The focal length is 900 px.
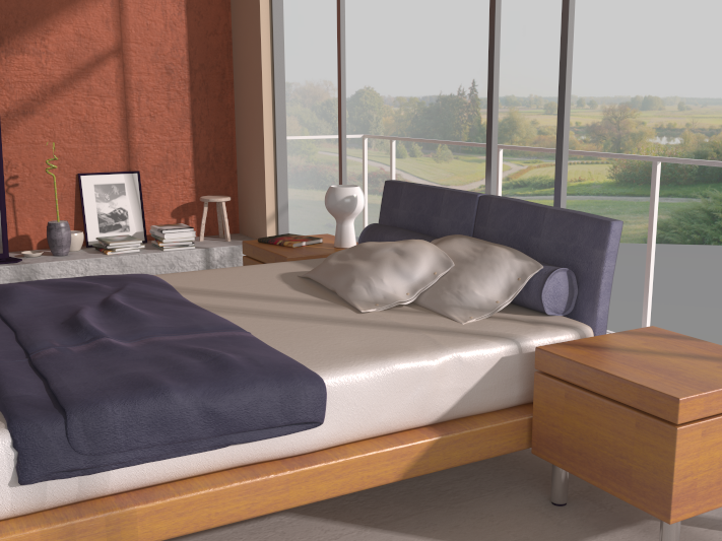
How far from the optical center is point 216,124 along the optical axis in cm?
732

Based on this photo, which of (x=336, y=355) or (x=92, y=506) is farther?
(x=336, y=355)

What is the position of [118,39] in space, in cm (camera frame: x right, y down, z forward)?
(-180, -172, 685)

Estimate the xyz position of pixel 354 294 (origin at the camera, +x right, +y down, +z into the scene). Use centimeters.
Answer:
(-2, 10, 364)

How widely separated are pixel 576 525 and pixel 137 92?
5186mm

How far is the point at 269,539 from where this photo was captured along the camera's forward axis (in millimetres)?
2883

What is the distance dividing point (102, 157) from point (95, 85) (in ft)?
1.74

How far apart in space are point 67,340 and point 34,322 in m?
0.33

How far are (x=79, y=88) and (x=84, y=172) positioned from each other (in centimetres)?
61

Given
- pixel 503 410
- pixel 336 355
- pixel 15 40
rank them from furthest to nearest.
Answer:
pixel 15 40 → pixel 503 410 → pixel 336 355

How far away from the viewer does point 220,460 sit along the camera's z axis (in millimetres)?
2628

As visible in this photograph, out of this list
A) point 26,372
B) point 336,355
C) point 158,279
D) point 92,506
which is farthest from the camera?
point 158,279

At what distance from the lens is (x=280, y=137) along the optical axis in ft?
22.8

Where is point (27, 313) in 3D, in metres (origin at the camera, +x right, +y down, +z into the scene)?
(-1.25, 0.16, 3.43)

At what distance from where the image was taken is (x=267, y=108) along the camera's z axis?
6888 mm

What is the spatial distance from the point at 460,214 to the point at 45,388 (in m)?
2.17

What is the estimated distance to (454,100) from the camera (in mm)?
23209

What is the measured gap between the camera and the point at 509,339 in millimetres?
3124

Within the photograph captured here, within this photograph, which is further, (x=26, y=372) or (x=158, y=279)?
(x=158, y=279)

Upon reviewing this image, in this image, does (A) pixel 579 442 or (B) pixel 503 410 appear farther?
(B) pixel 503 410

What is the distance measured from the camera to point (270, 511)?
266 centimetres

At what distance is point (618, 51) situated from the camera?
2226cm

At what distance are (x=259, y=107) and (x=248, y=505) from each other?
474 cm
